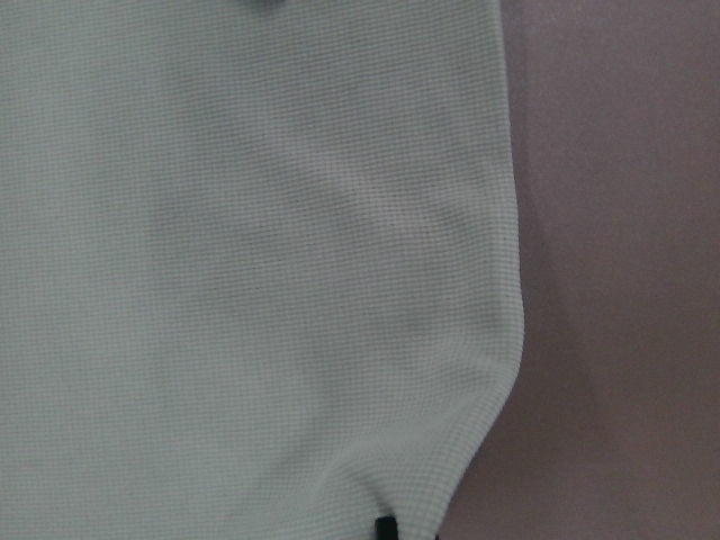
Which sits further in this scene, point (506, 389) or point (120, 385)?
point (120, 385)

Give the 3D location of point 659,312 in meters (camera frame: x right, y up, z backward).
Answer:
(0.105, -0.015, -0.183)

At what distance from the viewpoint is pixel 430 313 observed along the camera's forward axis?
7.45 inches

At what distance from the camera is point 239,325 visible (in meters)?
0.195

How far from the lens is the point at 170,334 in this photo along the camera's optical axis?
0.652 feet

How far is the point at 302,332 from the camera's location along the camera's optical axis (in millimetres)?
193

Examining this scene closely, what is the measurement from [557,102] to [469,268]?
0.223 feet

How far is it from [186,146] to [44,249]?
0.229 feet

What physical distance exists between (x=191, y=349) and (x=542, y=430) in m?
0.133

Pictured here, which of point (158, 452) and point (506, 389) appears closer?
point (506, 389)

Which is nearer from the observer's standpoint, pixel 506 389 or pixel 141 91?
pixel 506 389

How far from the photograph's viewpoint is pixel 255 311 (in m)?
0.195

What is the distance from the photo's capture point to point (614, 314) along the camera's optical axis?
18.5 centimetres

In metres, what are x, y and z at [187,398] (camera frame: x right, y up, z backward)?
(-0.066, -0.050, -0.197)

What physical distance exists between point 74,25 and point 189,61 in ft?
0.168

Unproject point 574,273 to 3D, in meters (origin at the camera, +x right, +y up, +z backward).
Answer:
(0.076, -0.002, -0.187)

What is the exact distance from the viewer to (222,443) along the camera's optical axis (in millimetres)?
195

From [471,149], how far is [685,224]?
0.079m

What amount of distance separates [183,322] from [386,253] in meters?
0.081

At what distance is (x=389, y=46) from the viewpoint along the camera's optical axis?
0.193 m

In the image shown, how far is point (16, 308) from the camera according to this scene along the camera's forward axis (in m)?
0.205
